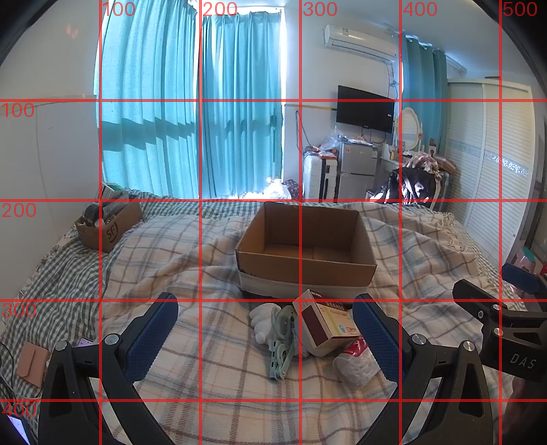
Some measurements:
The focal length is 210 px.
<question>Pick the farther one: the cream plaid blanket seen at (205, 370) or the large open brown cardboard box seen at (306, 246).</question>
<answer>The large open brown cardboard box.</answer>
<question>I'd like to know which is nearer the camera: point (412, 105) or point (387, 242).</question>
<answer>Point (387, 242).</answer>
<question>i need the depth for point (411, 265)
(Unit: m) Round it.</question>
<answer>0.39 m.</answer>
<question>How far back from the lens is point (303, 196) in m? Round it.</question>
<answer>2.18 m.</answer>
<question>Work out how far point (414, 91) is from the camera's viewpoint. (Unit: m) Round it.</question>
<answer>1.60 m.</answer>
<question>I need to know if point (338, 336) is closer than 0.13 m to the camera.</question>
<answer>Nope.</answer>
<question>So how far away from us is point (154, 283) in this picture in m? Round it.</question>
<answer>0.33 m.</answer>
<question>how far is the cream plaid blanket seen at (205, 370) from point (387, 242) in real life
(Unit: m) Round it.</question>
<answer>0.48 m.</answer>
